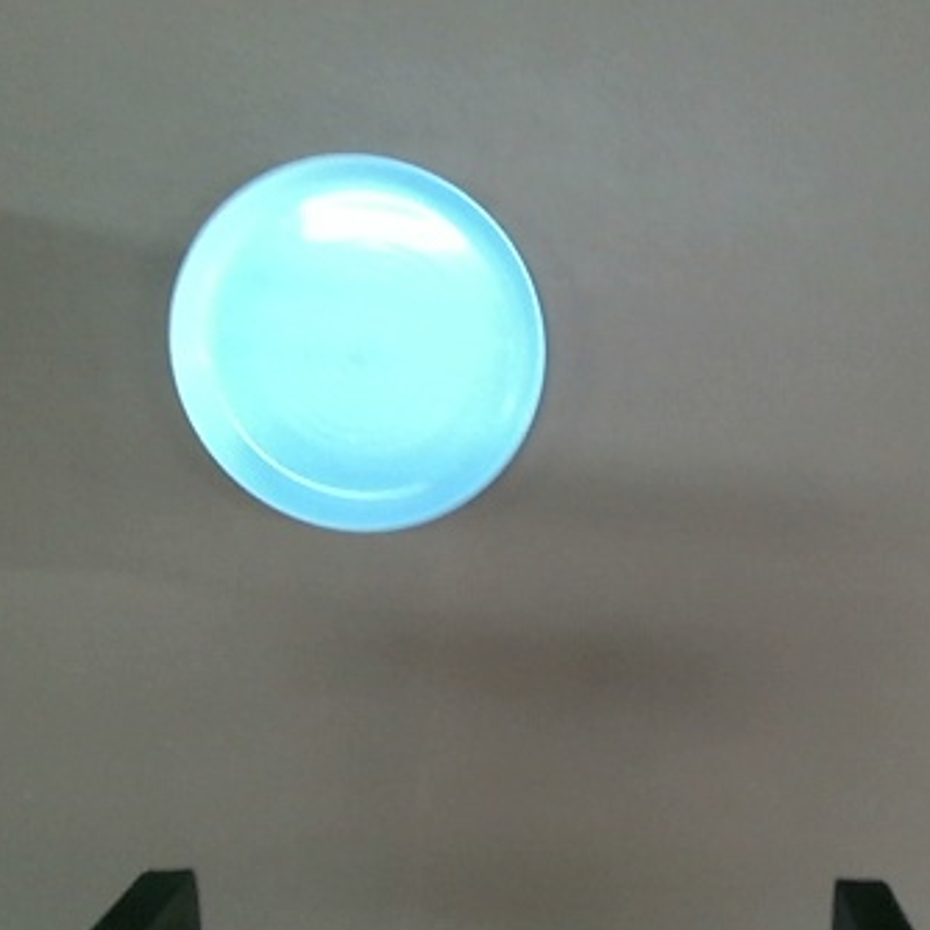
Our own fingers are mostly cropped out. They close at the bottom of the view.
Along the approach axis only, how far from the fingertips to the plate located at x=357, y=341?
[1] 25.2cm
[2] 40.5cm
2
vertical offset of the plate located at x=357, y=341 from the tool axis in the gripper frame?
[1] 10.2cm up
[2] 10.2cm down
1
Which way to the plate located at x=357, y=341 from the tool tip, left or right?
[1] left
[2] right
1
